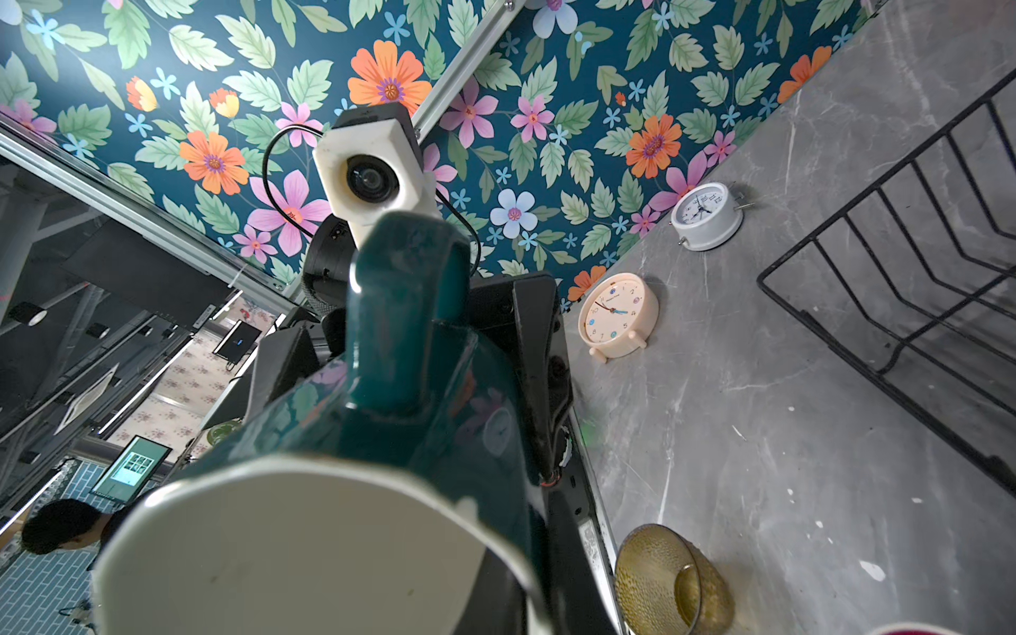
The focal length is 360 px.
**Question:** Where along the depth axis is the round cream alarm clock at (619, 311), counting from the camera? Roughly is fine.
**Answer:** approximately 54cm

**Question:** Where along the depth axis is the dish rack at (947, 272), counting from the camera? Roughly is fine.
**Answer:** approximately 31cm

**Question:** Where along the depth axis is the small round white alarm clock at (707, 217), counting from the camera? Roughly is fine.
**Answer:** approximately 48cm

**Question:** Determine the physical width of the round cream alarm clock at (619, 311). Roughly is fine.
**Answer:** approximately 13cm

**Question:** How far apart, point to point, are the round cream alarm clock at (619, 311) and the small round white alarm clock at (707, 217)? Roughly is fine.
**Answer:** approximately 17cm

